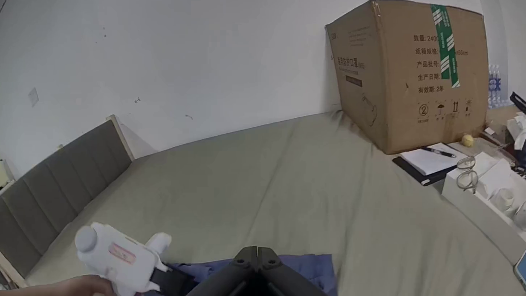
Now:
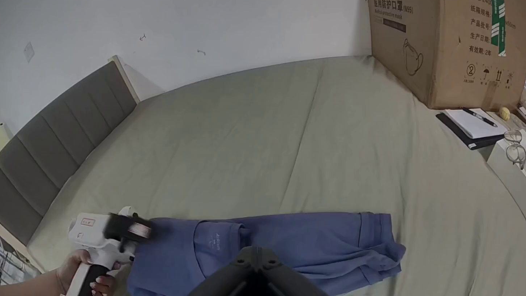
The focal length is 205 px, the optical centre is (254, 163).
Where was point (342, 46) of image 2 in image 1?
[314, 105]
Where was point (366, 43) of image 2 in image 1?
[335, 99]
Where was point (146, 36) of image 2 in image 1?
[140, 99]
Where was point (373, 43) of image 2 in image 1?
[341, 98]
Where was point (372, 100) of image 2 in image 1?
[332, 154]
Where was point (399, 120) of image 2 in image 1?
[354, 170]
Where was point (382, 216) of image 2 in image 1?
[323, 257]
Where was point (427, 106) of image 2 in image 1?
[385, 153]
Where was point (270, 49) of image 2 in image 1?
[249, 112]
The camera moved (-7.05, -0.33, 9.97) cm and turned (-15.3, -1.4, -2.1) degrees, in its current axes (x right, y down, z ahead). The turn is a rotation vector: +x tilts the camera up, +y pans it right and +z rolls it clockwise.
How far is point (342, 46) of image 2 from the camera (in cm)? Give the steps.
Same point in image 1: (314, 105)
Lens distortion: too large to triangulate
Depth ≈ 90.1 cm
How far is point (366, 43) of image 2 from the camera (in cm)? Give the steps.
Same point in image 1: (335, 99)
Lens distortion: too large to triangulate
Depth ≈ 85.9 cm
